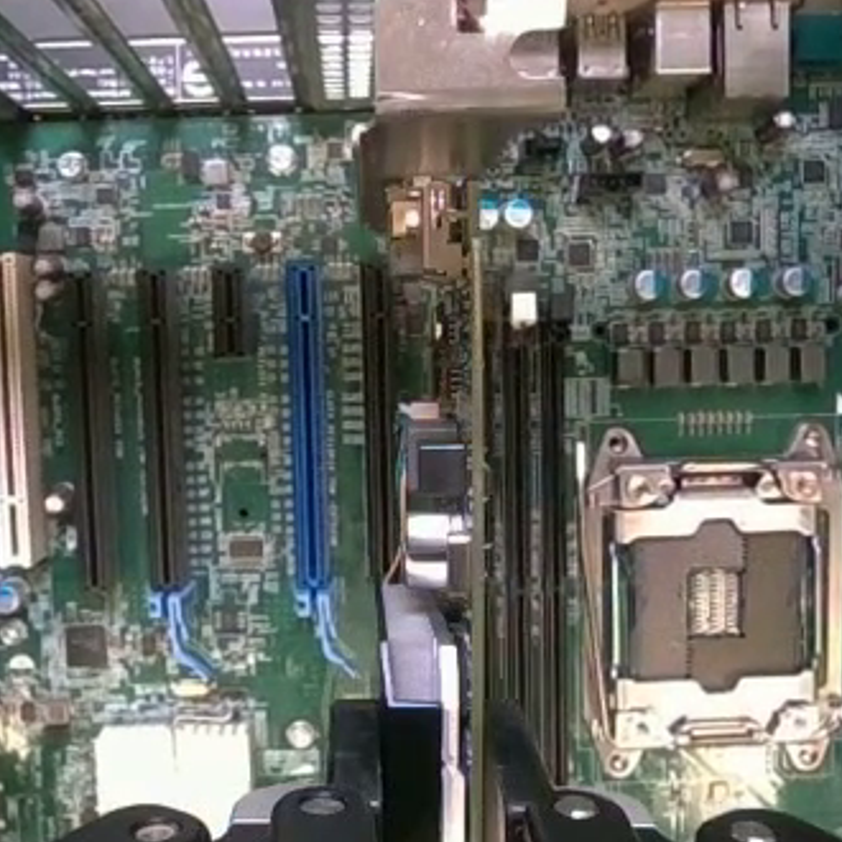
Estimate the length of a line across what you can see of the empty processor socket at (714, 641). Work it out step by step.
Actual size ≈ 8.2 cm
Edges: (711, 461), (717, 744)
Apparent size = √((717 − 711)² + (744 − 461)²) = 283 px
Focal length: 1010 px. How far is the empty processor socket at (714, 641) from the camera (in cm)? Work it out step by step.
Distance = focal length × actual size / apparent size = 1010 × 8.2 / 283 = 29.3 cm
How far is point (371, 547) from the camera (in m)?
0.284
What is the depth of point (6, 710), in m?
0.291
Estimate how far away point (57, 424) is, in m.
0.283
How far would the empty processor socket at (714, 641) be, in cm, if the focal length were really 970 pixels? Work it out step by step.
Distance = focal length × actual size / apparent size = 970 × 8.2 / 283 = 28.1 cm
